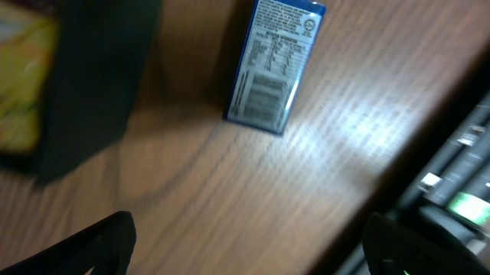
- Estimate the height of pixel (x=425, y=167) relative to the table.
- 1.6 centimeters
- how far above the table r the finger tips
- 8.7 centimeters
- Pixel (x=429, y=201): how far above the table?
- 2.0 centimeters
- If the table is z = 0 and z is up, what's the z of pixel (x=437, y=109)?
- 0.0 centimeters
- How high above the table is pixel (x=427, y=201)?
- 1.9 centimeters
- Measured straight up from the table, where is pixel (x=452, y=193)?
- 2.0 centimeters
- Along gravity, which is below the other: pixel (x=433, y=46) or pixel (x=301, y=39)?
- Pixel (x=433, y=46)
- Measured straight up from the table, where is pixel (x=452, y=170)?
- 2.0 centimeters
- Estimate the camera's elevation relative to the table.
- 16.7 centimeters
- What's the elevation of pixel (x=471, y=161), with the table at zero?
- 2.0 centimeters
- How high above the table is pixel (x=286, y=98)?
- 2.3 centimeters
